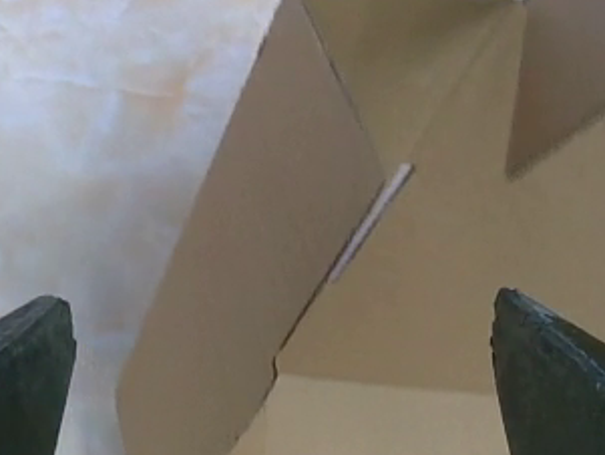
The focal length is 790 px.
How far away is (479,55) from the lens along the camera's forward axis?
206mm

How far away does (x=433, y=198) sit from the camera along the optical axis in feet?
0.83

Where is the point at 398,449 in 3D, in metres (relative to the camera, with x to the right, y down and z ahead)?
(0.043, 0.099, 0.353)

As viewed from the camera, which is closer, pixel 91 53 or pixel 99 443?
pixel 99 443

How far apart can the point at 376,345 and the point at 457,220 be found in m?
0.09

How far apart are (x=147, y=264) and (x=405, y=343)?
0.11 meters

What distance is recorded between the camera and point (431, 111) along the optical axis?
0.724 ft

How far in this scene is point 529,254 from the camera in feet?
0.94

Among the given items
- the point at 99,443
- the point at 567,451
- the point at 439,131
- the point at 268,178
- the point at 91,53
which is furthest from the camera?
the point at 91,53

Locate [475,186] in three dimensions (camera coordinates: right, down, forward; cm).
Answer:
(5.5, -1.3, 25.2)

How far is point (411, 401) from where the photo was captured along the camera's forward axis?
0.36 metres

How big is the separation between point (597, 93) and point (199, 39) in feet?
0.84

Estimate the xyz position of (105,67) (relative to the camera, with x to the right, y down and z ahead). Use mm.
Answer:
(-92, -75, 361)

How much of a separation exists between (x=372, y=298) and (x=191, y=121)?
0.427ft

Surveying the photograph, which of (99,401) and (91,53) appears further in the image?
(91,53)

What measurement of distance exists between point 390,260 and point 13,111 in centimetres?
17.6

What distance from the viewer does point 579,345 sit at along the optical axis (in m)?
0.11

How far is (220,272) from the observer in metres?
0.21

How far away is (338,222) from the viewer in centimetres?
16.1

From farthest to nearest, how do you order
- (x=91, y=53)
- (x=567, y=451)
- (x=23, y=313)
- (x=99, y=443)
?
(x=91, y=53) → (x=99, y=443) → (x=23, y=313) → (x=567, y=451)

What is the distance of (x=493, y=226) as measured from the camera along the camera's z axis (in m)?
0.27

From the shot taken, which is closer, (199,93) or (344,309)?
(344,309)

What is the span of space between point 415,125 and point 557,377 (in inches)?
4.72
